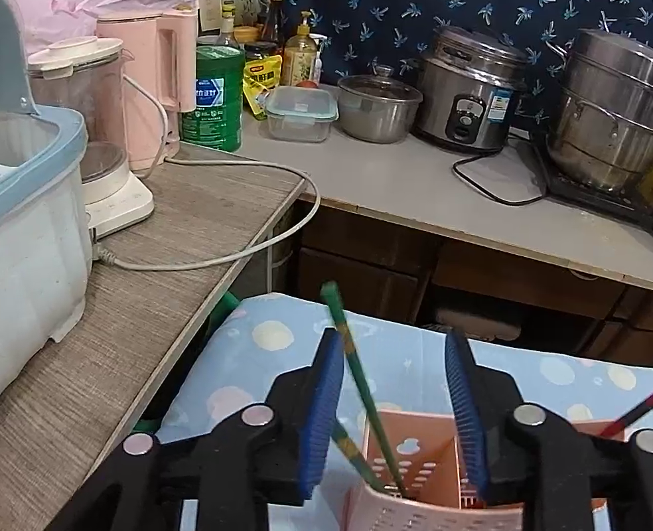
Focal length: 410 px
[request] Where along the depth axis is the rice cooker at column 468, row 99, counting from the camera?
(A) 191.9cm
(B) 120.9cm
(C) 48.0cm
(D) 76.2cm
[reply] D
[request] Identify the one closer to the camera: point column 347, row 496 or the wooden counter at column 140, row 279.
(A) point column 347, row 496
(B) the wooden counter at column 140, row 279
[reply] A
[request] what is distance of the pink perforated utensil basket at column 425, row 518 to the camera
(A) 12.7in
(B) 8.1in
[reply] B
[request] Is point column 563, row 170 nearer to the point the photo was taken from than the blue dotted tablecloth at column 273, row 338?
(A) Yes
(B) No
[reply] B
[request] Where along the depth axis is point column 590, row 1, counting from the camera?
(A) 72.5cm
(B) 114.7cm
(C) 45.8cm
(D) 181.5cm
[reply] A
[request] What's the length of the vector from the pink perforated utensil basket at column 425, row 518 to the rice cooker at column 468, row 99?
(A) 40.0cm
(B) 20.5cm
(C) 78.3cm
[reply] C
